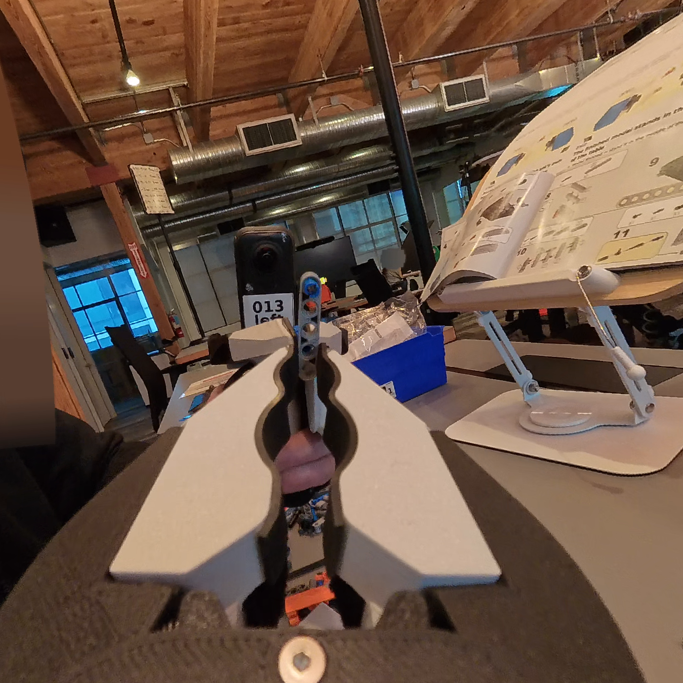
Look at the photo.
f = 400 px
- measured distance the blue bin at pixel (402, 366) to the white stand at pixel (577, 432) (cm): 28.6
- pixel (209, 590) / the grey holed beam at pixel (308, 320) distance (cm): 9.2
- depth at the white stand at pixel (577, 432) (cm): 43.6
- greater camera distance (pixel (435, 451), the grey holed beam at pixel (308, 320)): grey holed beam at pixel (308, 320)
- range to pixel (190, 179) (cm): 477.1
- the blue bin at pixel (402, 366) observed depth (cm): 67.4
- nearer item, pixel (209, 590) vs pixel (535, 188): pixel (209, 590)
- depth of pixel (401, 547) (cm): 6.5
